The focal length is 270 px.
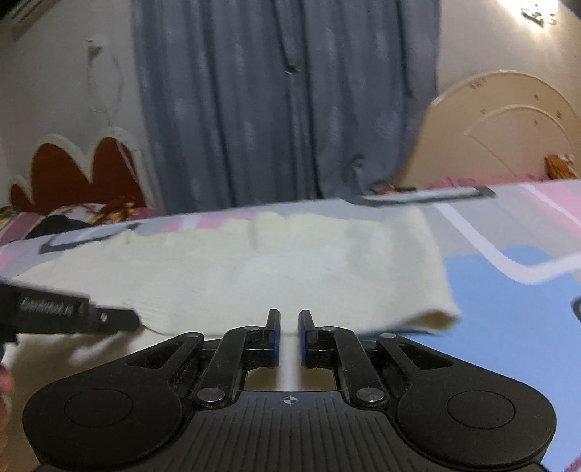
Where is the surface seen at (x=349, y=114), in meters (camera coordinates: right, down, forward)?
(0.230, -0.534, 0.944)

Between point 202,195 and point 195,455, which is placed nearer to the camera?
point 195,455

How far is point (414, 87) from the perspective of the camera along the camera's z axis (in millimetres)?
833

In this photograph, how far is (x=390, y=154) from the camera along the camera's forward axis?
0.98m

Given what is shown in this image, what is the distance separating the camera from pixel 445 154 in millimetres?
1043

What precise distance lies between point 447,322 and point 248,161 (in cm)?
106.1

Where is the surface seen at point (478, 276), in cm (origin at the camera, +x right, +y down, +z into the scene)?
(15.2, 2.1, 18.1)

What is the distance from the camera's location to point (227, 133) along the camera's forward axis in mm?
1006

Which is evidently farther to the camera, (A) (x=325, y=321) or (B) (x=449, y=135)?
(B) (x=449, y=135)

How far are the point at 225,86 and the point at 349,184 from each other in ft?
2.11

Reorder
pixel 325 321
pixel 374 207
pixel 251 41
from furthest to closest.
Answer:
1. pixel 251 41
2. pixel 374 207
3. pixel 325 321

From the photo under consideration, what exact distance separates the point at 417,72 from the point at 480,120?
0.44 m

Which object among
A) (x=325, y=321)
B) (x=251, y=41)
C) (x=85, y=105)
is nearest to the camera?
(x=325, y=321)

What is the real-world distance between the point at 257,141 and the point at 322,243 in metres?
0.94

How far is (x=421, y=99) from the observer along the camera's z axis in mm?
852

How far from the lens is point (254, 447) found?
0.04 m

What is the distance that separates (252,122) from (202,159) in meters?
0.26

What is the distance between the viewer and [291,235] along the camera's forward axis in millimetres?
265

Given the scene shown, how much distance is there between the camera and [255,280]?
21.3 centimetres

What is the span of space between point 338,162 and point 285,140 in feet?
0.81

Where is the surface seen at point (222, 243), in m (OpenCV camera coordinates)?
(-0.070, -0.008, 0.269)

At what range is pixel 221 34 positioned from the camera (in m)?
0.79
